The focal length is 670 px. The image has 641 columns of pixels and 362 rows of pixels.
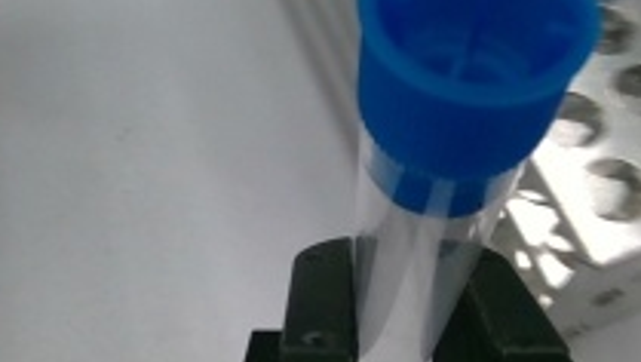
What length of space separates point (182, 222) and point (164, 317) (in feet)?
0.13

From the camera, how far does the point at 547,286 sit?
0.19 meters

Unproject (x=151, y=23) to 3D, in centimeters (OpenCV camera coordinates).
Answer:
(-7.6, -7.0, 30.7)

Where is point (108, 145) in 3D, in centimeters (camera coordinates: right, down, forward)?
(-8.7, -1.4, 27.6)

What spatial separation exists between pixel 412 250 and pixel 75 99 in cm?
25.4

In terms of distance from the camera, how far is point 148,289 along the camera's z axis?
243mm

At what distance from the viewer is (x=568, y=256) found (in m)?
0.17

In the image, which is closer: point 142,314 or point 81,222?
point 142,314

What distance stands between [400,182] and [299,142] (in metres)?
0.21

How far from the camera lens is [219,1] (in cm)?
31.2

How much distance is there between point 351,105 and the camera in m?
0.28

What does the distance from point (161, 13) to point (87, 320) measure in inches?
5.71

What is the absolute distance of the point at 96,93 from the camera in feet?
0.95

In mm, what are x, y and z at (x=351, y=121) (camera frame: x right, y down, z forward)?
(12, -24, 274)

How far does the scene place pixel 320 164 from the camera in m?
0.27

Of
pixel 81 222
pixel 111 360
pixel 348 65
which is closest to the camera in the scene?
pixel 111 360

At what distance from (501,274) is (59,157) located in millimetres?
229

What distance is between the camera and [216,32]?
0.992ft

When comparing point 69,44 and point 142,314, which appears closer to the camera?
point 142,314

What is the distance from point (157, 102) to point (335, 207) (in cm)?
9.1

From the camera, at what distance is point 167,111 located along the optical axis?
0.28 m

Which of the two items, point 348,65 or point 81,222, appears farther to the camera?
point 348,65

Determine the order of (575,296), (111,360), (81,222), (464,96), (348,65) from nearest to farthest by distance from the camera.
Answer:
(464,96) → (575,296) → (111,360) → (81,222) → (348,65)
